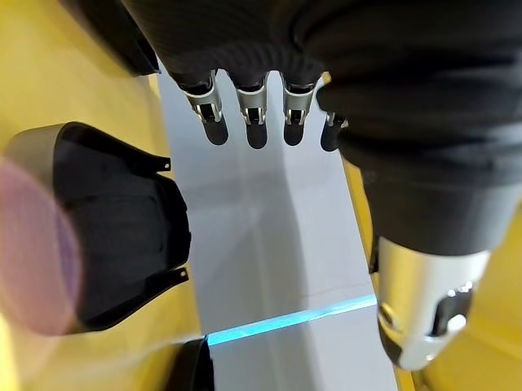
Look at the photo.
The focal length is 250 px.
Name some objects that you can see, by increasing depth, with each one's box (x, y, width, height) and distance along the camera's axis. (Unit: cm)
black plastic part: [430, 289, 44, 47]; 6.4 cm
black plastic part: [378, 320, 24, 47]; 7.7 cm
black plastic part: [203, 116, 25, 30]; 16.9 cm
black plastic part: [246, 123, 22, 26]; 18.7 cm
black plastic part: [284, 123, 20, 23]; 18.9 cm
yellow plastic bin: [0, 0, 200, 391]; 22.3 cm
black plastic part: [11, 122, 180, 212]; 26.6 cm
yellow plastic bin: [345, 162, 177, 229]; 31.6 cm
black plastic part: [63, 0, 96, 75]; 31.7 cm

